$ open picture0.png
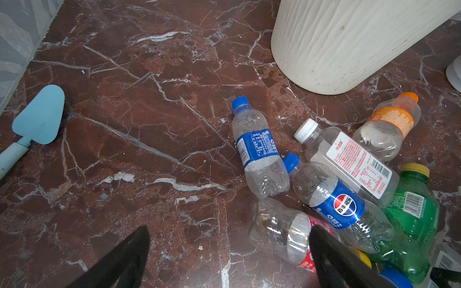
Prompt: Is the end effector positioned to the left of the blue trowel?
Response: no

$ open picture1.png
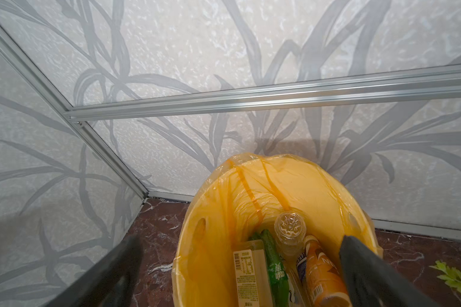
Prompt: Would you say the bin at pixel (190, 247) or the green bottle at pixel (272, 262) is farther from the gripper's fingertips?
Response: green bottle

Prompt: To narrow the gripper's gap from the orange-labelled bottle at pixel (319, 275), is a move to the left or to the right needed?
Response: right

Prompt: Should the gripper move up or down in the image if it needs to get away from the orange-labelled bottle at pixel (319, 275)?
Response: up

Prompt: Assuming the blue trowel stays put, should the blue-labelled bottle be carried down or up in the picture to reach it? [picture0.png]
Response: up

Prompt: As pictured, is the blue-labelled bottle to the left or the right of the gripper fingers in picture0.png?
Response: right

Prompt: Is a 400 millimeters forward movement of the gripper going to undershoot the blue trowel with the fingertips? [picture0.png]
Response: no

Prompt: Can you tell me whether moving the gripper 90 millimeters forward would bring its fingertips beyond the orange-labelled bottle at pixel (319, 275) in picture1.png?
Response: no

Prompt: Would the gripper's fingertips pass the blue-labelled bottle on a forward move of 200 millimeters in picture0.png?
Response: yes

